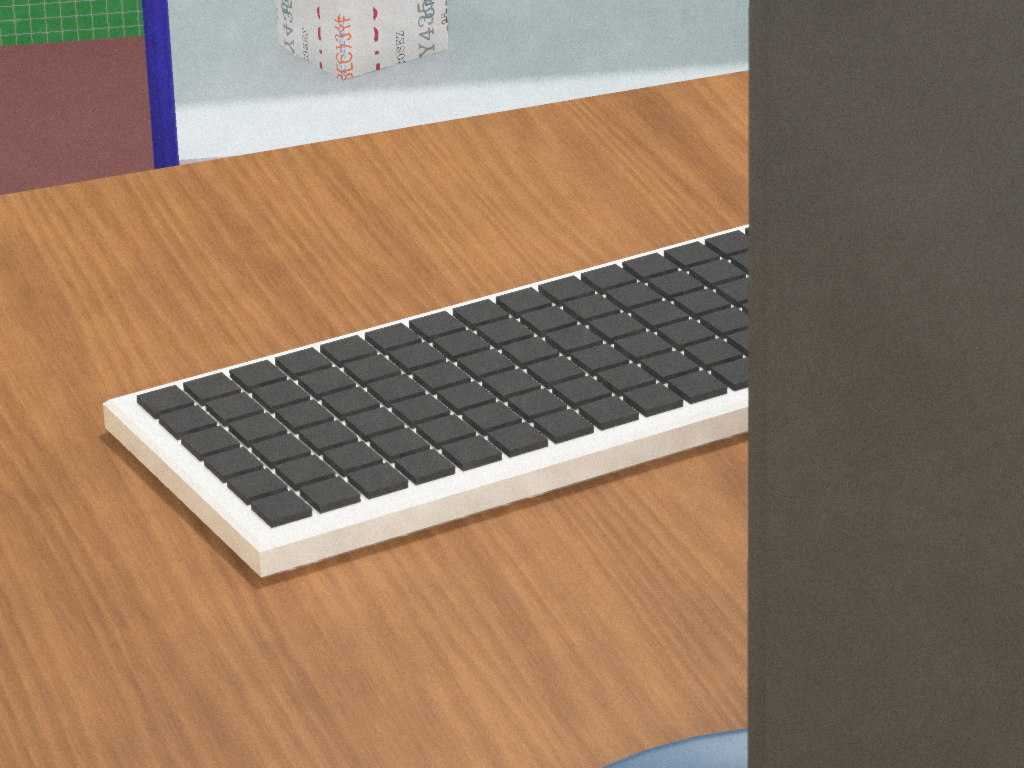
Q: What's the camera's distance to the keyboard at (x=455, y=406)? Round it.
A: 143 cm.
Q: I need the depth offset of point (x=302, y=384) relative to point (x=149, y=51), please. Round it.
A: -88 cm.
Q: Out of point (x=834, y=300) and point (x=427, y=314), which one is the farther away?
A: Point (x=427, y=314).
